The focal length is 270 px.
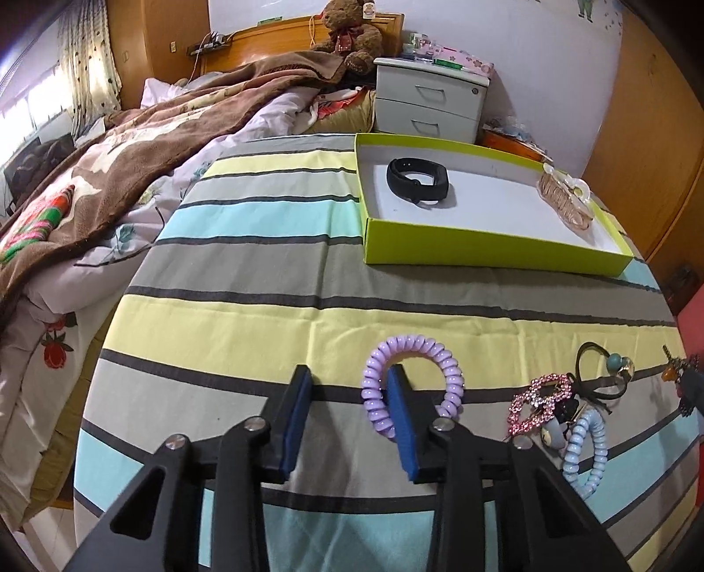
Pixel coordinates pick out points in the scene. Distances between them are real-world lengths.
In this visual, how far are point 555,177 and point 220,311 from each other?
0.34m

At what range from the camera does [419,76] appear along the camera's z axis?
0.65 meters

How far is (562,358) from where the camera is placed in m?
0.13

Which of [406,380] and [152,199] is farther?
[152,199]

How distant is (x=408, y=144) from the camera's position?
233 mm

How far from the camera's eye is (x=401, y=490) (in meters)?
0.10

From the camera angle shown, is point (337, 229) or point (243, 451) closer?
point (243, 451)

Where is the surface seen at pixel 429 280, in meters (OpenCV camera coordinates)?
(0.050, -0.014, 0.162)

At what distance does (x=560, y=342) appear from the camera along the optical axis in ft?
0.45

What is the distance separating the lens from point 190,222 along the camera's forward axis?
0.644 feet

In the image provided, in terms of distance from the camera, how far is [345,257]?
0.17 m

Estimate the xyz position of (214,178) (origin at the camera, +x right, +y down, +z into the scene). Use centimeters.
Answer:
(-14.2, -13.3, 24.1)

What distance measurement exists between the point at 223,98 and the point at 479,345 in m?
1.10

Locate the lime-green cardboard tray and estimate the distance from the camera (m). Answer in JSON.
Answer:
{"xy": [484, 251], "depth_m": 0.154}

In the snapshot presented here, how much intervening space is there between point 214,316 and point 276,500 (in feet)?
0.34

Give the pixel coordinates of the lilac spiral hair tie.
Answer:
(411, 383)

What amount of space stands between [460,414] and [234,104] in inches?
36.27

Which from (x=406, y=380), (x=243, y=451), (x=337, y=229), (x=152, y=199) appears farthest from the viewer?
(x=152, y=199)

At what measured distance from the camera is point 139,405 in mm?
110
